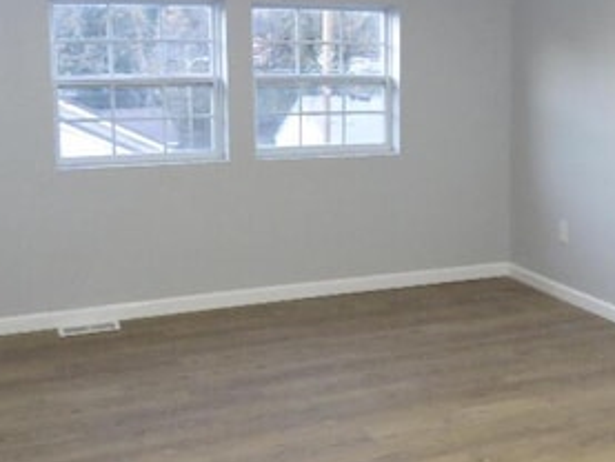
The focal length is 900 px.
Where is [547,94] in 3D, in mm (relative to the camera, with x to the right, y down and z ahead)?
(1388, -788, 5061)

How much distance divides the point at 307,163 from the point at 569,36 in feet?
5.34

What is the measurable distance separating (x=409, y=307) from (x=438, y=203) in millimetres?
743

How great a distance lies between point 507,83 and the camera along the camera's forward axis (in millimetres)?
5405

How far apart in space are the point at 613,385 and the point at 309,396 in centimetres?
129

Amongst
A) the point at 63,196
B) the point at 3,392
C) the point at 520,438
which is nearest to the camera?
the point at 520,438

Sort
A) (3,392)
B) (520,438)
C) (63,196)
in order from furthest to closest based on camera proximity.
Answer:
(63,196), (3,392), (520,438)

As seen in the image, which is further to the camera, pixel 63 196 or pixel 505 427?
pixel 63 196

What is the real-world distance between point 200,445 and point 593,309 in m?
2.41

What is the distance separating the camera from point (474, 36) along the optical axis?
17.3 ft

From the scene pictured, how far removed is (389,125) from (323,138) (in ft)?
1.37

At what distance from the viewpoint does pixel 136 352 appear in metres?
4.43

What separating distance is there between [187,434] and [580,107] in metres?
2.70

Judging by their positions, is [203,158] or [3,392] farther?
[203,158]

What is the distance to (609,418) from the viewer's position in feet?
11.3

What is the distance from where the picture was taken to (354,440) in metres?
3.38

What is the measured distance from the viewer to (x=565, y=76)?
192 inches

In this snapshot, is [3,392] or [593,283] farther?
[593,283]

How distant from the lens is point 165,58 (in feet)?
15.9

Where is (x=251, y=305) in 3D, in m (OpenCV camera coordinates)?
(-0.29, 0.40, 5.11)

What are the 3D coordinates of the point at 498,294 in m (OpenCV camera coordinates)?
(1.12, 0.37, 5.24)

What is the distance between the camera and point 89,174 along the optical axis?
4.74 metres

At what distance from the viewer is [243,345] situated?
449 centimetres
